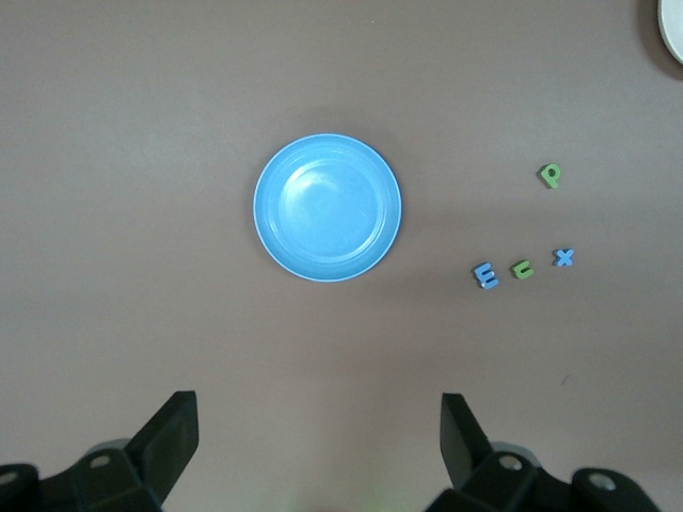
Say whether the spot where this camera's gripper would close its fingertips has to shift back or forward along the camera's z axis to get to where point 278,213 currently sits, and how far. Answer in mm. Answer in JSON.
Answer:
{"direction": "forward", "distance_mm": 413}

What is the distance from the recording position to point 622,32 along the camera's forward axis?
55.2 cm

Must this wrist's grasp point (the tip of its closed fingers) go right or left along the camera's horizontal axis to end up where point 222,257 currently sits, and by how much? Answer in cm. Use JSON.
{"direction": "left", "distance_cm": 16.5}

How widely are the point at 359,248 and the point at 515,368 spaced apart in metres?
0.31

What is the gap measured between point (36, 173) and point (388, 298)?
0.52 metres

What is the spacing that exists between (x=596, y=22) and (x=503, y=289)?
38.1cm

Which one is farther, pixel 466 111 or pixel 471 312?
pixel 471 312

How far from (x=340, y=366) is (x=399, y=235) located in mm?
218

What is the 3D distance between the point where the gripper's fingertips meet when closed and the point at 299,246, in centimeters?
43.2

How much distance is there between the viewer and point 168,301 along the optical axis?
60.1 centimetres

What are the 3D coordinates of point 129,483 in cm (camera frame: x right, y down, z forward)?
(-5.0, 5.2, 9.5)

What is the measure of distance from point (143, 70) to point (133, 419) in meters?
0.51

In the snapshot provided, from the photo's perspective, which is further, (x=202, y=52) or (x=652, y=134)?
(x=652, y=134)

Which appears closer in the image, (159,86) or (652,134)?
(159,86)

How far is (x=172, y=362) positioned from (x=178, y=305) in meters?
0.09

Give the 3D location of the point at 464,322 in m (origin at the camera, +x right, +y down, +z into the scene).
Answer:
(0.181, 0.094, 0.625)

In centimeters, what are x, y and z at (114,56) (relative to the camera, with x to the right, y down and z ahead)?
(-30.1, -26.7, 53.5)

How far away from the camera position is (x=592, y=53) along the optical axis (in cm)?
55.6

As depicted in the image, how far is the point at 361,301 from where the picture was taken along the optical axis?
612 millimetres

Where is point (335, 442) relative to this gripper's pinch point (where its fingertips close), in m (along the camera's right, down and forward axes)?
(-0.004, 0.227, 0.492)

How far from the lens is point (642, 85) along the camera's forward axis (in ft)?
1.86

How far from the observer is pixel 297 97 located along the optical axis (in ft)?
1.82

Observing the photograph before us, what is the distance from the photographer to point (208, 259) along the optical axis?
591 millimetres

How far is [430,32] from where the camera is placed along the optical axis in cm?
54.3

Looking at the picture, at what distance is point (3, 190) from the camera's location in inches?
22.15
